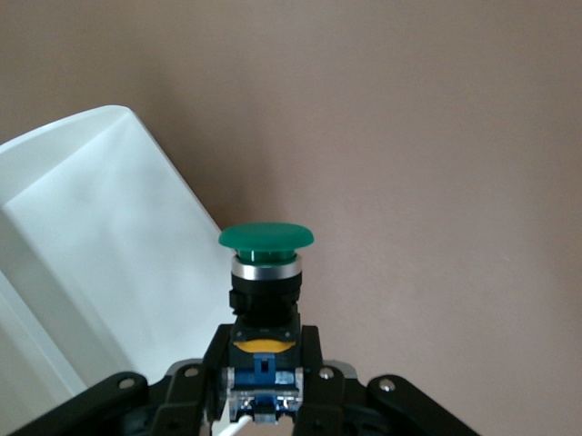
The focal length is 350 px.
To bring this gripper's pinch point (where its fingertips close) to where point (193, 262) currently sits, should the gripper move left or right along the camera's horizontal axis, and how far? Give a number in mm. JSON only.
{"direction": "left", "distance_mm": 77}

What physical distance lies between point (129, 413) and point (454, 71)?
0.401m

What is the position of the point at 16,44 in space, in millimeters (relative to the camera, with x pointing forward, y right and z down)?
(381, -301, -192)

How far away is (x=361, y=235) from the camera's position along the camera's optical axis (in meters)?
0.370

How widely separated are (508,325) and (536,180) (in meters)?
0.155

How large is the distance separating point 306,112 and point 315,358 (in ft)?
0.962

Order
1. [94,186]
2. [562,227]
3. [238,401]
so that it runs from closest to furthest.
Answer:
[238,401] < [94,186] < [562,227]

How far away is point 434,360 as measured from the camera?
0.368 m

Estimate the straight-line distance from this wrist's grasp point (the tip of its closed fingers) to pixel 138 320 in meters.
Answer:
0.203

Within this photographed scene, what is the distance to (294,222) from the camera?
372 millimetres

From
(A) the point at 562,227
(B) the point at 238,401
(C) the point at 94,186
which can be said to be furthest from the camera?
(A) the point at 562,227

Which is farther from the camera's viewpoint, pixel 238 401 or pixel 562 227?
pixel 562 227

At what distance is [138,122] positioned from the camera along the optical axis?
29.8 centimetres

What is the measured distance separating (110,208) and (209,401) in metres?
0.245

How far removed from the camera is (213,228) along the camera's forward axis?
30.6 centimetres

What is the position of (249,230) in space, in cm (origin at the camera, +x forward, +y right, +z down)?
(15.0, -1.9, 0.5)

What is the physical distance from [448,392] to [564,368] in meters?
0.122

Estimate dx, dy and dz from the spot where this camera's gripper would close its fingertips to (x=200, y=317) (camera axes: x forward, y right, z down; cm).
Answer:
(14.4, -7.1, 2.6)

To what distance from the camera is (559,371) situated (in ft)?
1.194

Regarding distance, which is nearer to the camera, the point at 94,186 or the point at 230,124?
the point at 94,186

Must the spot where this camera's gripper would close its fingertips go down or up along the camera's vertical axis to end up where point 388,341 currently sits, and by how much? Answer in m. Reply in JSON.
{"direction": "down", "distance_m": 0.069}

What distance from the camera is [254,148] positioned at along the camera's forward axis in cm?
37.3

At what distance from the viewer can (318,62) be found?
37.0 centimetres

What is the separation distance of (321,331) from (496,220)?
21.7 centimetres

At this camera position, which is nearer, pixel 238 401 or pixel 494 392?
pixel 238 401

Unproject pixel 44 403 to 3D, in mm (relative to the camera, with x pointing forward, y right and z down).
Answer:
(347, -248, 184)

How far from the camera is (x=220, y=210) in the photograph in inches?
14.75
